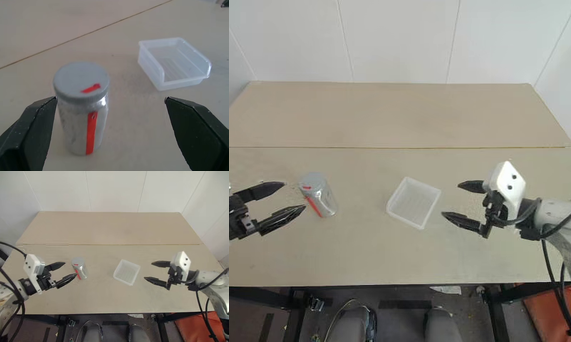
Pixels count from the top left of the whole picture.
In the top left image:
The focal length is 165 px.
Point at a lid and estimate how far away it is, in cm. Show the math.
Position in the image: (81, 82)
Opposite edges: (53, 82), (109, 82)
Apparent size = 109 − 53 = 56 px
Physical size ≈ 4.6 cm
Depth = focal length × physical size ÷ apparent size = 165 × 4.6 ÷ 56 = 13.6 cm
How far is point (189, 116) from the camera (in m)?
0.08
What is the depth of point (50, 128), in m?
0.09
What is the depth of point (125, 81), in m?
0.29
